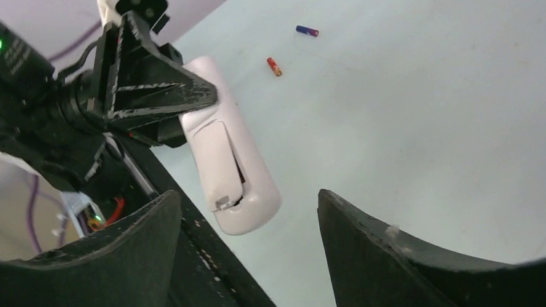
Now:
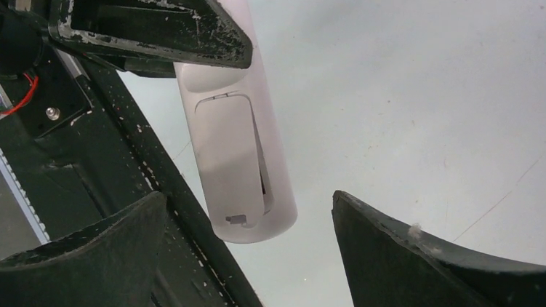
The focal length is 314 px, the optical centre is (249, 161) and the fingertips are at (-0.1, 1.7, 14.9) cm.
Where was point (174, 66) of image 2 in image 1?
[180, 121]
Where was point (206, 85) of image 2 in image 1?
[196, 124]
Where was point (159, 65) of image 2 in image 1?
[175, 129]
